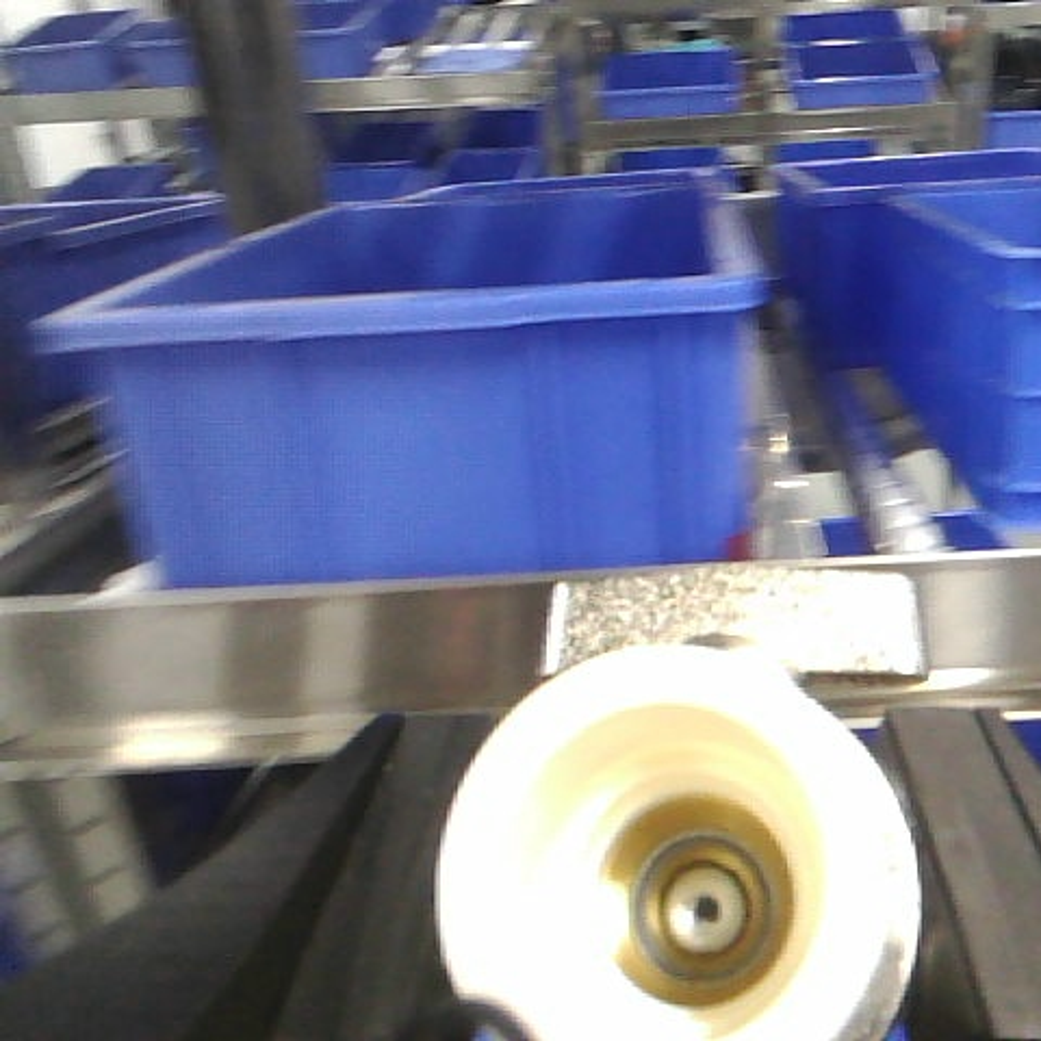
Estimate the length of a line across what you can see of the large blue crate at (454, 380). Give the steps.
True size ≈ 31.5 cm
Edge pixels: (113, 398), (745, 365)
Size in pixels = √((745 - 113)² + (398 - 365)²) = 633 px
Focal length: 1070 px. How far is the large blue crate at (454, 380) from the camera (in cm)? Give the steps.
Depth = focal length · true size / size in pixels = 1070 · 31.5 / 633 = 53.2 cm
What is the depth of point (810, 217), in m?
1.033
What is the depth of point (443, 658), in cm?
57.5
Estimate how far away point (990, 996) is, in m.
0.078
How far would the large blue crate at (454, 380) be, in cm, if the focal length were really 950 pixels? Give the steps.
Depth = focal length · true size / size in pixels = 950 · 31.5 / 633 = 47.3 cm
